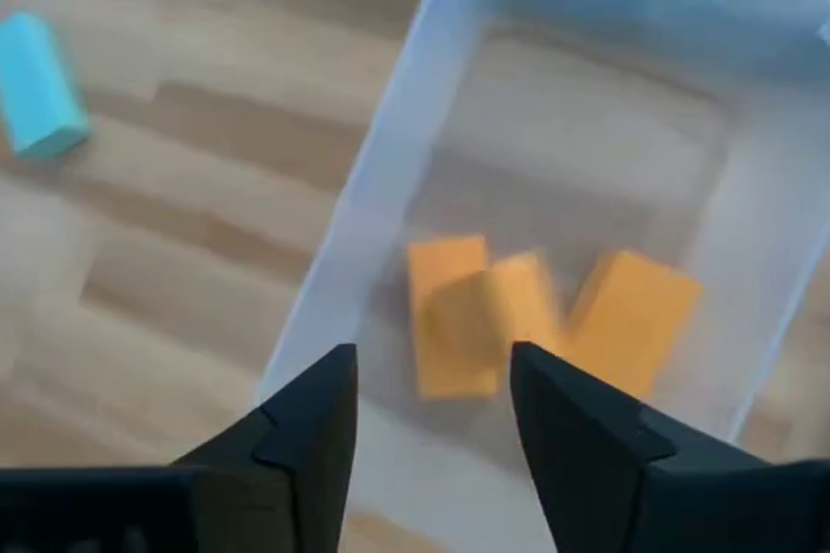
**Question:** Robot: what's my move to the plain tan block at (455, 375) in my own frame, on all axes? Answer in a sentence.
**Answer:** That's 1.4 centimeters to the right, 4.6 centimeters down and 7.1 centimeters forward.

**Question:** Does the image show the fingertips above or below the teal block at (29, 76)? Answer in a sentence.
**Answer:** The fingertips appear below the teal block at (29, 76) in the image.

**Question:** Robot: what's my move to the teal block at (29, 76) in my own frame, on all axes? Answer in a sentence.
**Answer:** That's 18.0 centimeters to the left, 6.4 centimeters up and 15.2 centimeters forward.

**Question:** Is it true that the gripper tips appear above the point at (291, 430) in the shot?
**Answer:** Yes.

